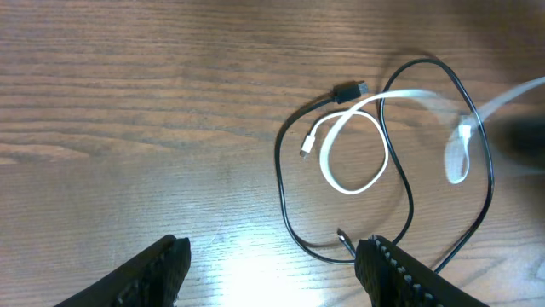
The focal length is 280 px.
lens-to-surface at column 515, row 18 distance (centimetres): 33
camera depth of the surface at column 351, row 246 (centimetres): 32
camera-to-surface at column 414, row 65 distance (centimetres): 31
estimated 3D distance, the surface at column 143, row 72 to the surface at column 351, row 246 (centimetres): 29
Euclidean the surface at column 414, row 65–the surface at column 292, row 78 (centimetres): 14
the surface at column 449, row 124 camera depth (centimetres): 33
